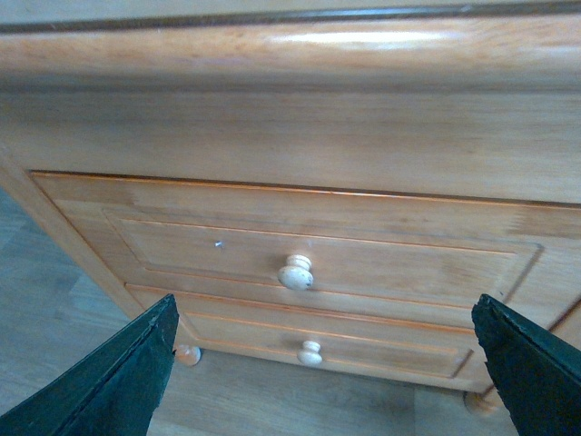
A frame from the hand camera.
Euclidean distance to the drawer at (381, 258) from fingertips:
5.8 inches.
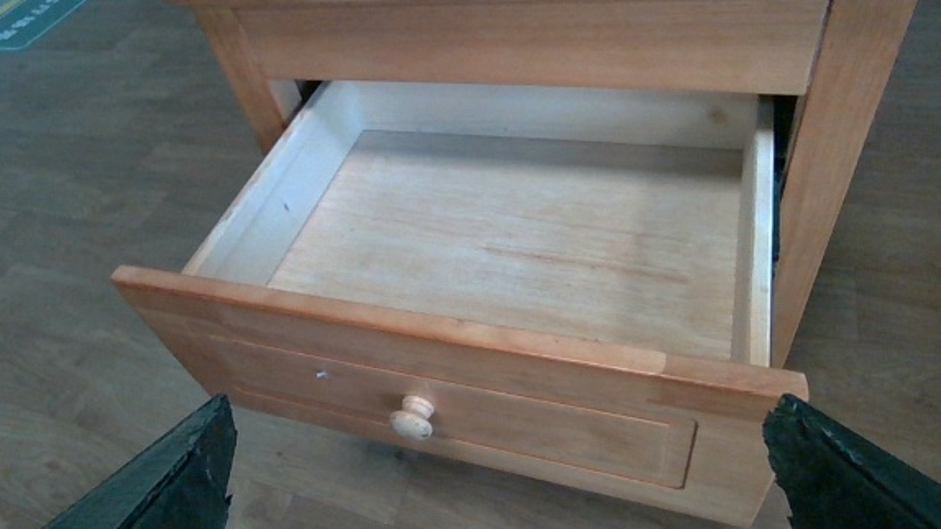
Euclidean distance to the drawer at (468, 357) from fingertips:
8.7 inches.
